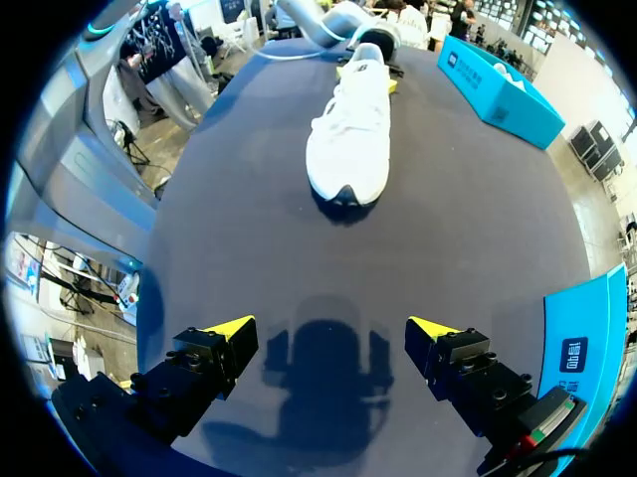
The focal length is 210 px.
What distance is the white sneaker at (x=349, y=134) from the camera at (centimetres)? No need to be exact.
The depth is 21 cm.
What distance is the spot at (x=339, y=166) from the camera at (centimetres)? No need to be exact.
The depth is 21 cm.
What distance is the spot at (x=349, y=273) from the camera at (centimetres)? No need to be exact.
The depth is 22 cm.
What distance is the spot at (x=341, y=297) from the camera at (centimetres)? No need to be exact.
The depth is 22 cm.
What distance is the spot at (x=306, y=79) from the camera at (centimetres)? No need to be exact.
The depth is 37 cm.
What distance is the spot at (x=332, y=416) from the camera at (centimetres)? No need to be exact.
The depth is 17 cm.
